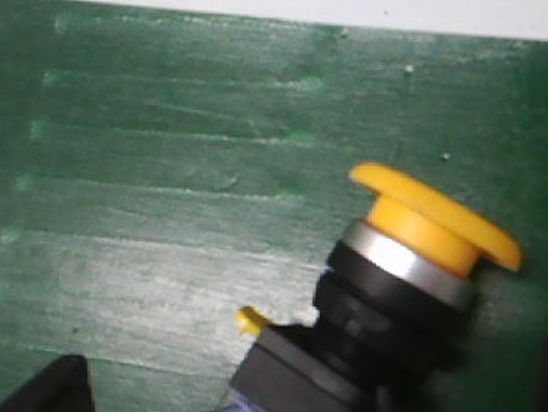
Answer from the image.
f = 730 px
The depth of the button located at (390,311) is 15 cm.
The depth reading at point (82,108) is 20 cm.
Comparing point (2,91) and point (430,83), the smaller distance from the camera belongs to point (430,83).
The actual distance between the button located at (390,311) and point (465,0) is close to 14 cm.
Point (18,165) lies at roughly 21 cm from the camera.
